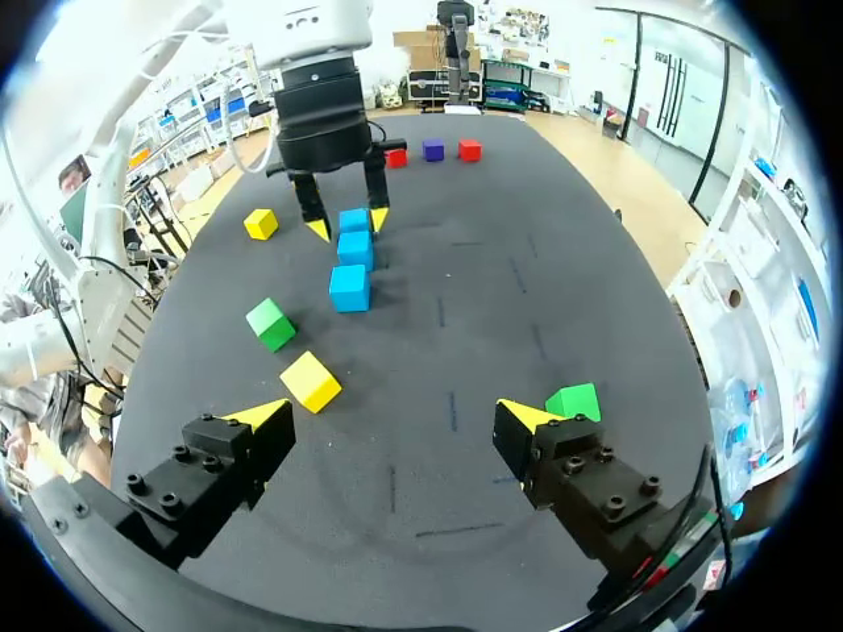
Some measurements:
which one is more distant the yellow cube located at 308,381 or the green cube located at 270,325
The more distant is the green cube.

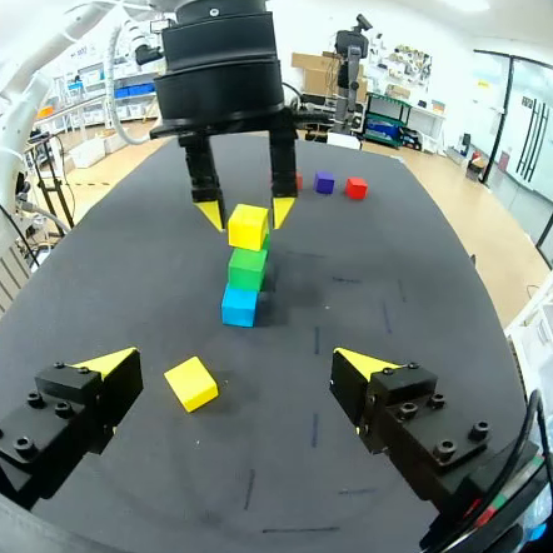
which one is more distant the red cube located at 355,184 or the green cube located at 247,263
The more distant is the red cube.

